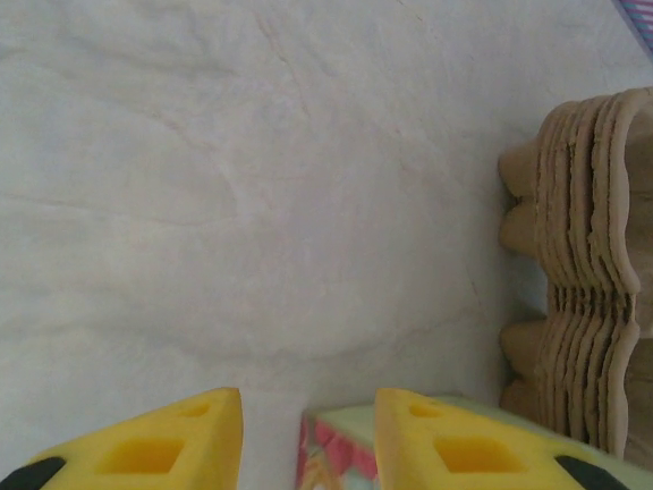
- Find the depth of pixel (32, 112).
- 152 millimetres
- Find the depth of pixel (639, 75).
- 373 millimetres
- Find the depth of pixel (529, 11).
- 296 millimetres
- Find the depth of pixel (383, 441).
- 83 millimetres
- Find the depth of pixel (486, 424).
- 74 millimetres
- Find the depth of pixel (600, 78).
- 342 millimetres
